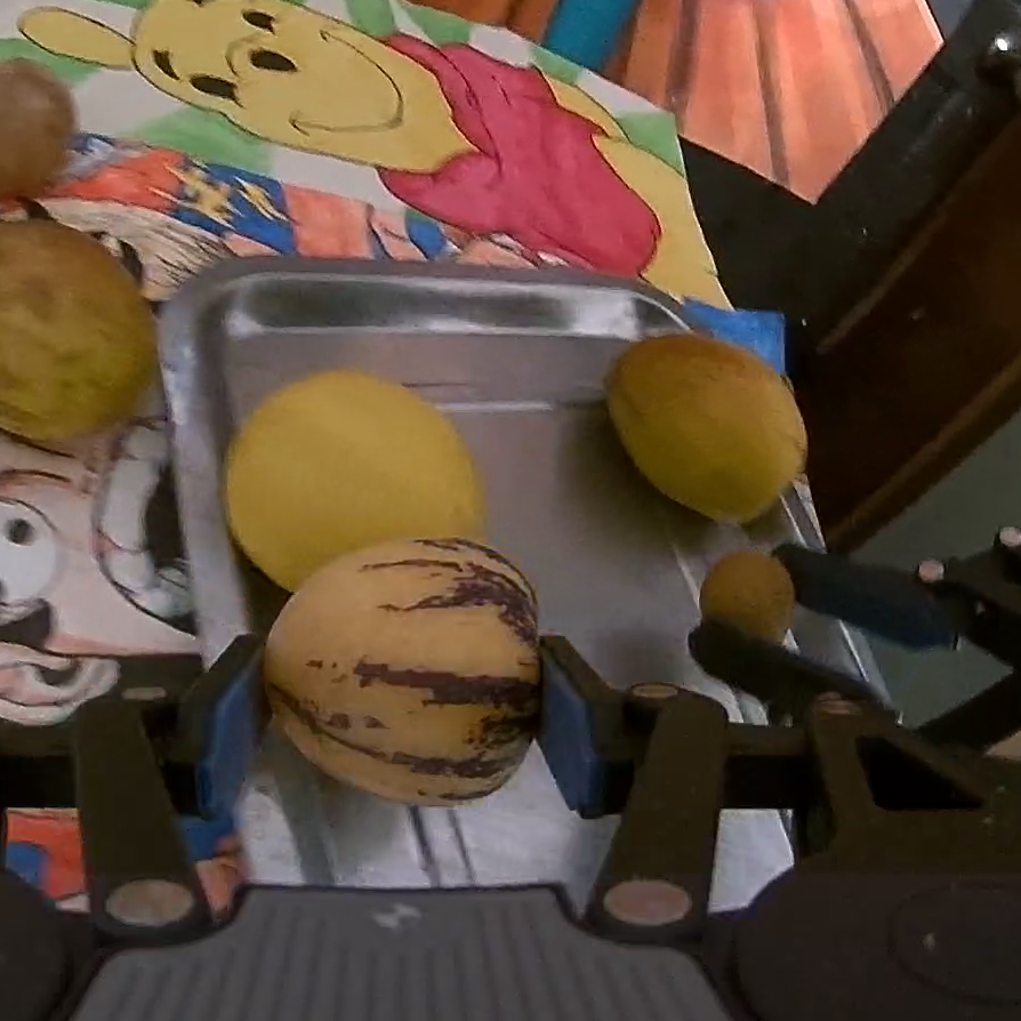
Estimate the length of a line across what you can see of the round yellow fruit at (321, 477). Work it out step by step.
Physical span ≈ 5.5 cm
Edge pixels: (226, 504), (462, 438)
Span in pixels = sqrt((462 - 226)^2 + (504 - 438)^2) = 245 px
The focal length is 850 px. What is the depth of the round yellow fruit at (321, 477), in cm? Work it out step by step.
Distance = focal length * physical span / span in pixels = 850 * 5.5 / 245 = 19.1 cm
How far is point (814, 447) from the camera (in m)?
0.908
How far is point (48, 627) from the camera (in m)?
0.177
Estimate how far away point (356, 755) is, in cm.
13.2
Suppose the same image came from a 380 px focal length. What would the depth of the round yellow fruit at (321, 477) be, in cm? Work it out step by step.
Distance = focal length * physical span / span in pixels = 380 * 5.5 / 245 = 8.5 cm
